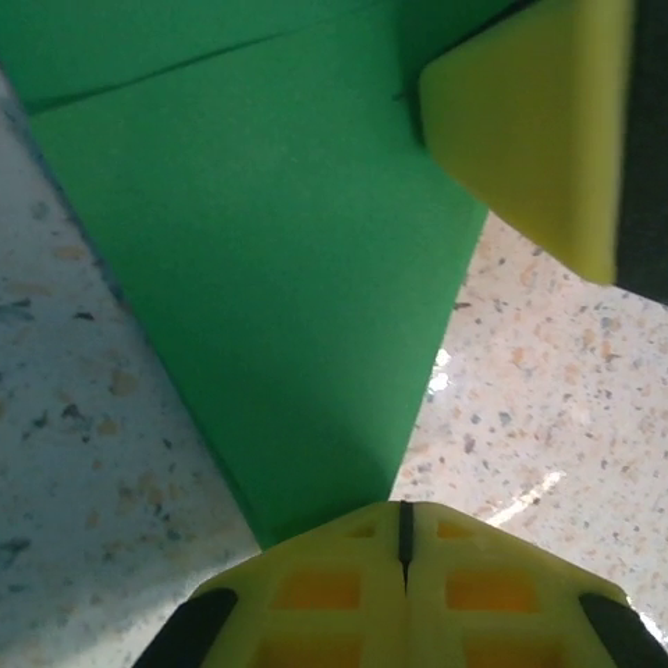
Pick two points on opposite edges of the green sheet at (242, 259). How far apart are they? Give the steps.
Real size: about 7.1 cm
Edges: (242, 48), (242, 505)
Apparent size = 505 - 48 = 457 px
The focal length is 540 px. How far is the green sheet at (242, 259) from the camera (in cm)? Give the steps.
Distance = focal length * real size / apparent size = 540 * 7.1 / 457 = 8.4 cm
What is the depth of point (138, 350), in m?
0.08
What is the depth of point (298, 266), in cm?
8.6
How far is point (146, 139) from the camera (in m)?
0.07
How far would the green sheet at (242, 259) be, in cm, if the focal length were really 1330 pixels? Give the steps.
Distance = focal length * real size / apparent size = 1330 * 7.1 / 457 = 20.7 cm
